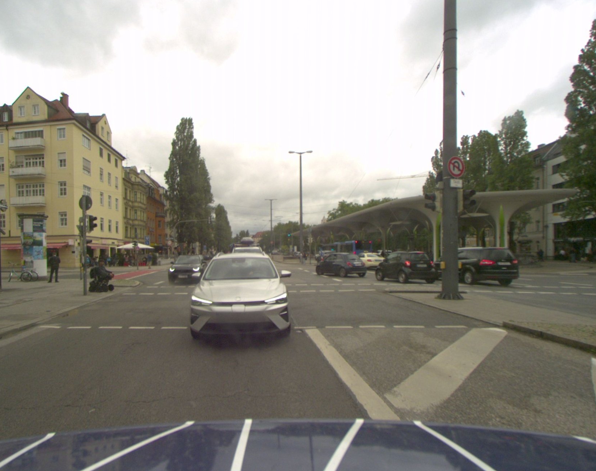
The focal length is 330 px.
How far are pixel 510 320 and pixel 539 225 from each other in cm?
6752

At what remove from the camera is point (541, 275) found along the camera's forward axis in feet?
82.7

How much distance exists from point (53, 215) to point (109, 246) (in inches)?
310

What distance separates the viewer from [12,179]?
36.1 metres

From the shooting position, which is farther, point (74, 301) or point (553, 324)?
point (74, 301)

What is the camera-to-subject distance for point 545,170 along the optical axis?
62647 millimetres

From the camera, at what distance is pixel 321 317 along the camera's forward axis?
8220 mm

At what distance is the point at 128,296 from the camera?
40.6 ft

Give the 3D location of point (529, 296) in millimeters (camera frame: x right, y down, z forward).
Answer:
(7825, 2172, 12687)

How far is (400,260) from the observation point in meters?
16.5

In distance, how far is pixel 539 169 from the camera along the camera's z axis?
211ft

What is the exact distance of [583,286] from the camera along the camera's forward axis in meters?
17.4

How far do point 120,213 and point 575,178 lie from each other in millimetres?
61330

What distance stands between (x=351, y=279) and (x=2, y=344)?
16.1 m

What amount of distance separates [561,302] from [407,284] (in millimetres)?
5534

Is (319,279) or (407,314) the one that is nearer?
(407,314)

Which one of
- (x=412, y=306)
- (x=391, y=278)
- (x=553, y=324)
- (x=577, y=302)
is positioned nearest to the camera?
(x=553, y=324)

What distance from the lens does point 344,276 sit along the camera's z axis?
65.8ft

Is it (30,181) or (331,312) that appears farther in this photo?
(30,181)

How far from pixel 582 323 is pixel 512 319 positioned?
1.20 meters

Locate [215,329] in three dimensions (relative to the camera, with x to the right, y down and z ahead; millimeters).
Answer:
(-1308, 1437, 4857)

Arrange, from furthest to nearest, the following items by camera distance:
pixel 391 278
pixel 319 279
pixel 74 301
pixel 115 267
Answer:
pixel 115 267 > pixel 319 279 > pixel 391 278 > pixel 74 301

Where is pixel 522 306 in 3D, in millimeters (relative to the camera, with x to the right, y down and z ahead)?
(6173, 2028, 10280)
